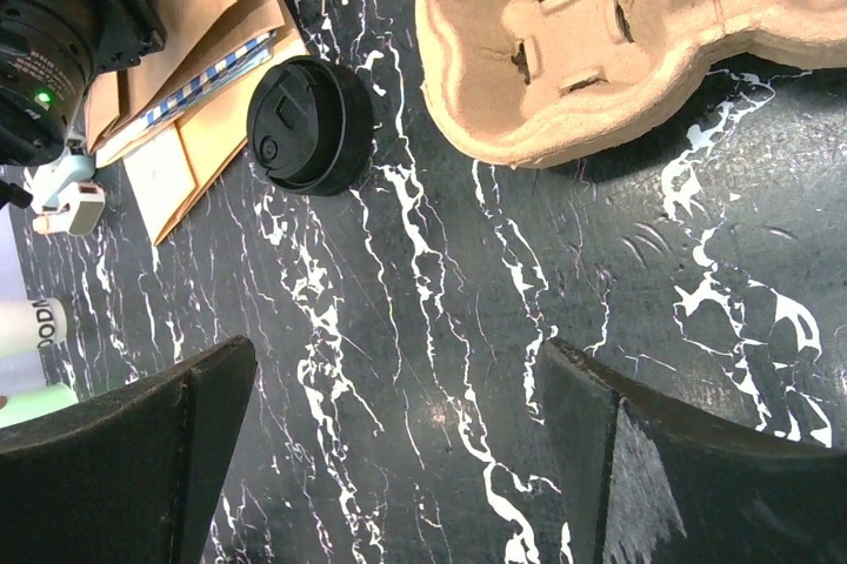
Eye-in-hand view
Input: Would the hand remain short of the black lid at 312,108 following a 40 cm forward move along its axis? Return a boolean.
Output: False
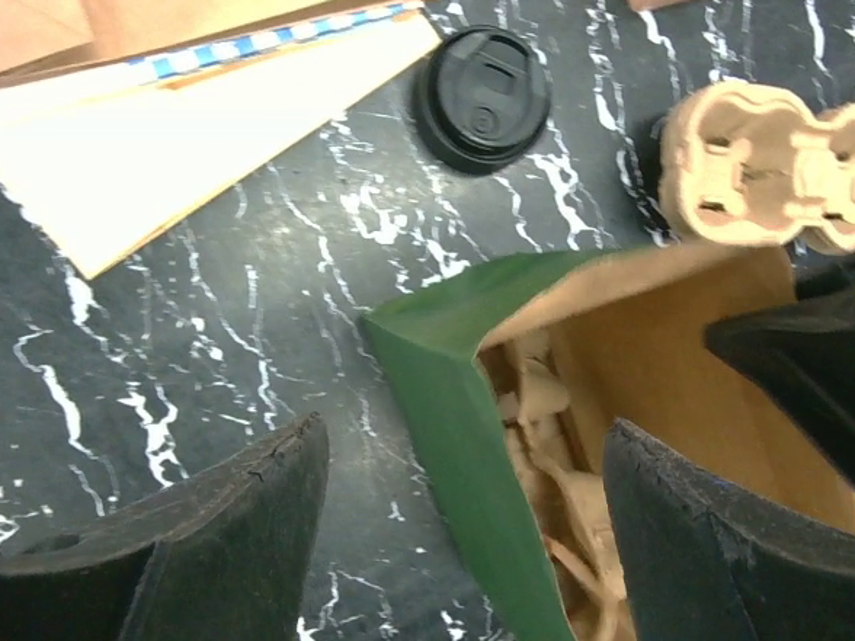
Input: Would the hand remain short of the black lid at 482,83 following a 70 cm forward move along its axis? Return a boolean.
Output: False
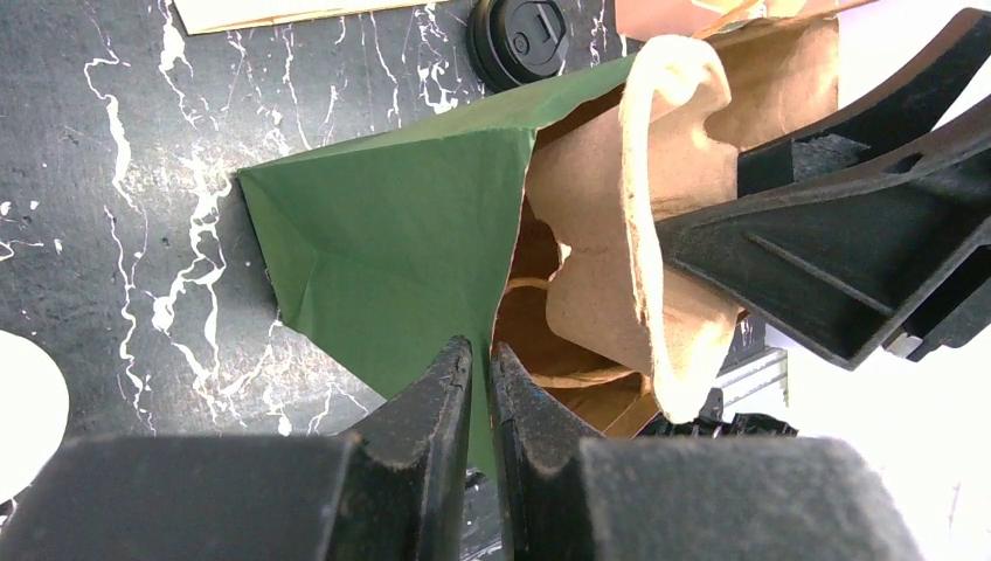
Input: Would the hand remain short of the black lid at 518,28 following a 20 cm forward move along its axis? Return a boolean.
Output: True
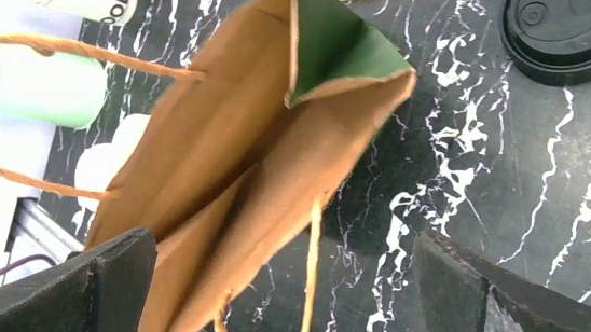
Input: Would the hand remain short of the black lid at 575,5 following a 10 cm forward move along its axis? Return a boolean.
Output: True
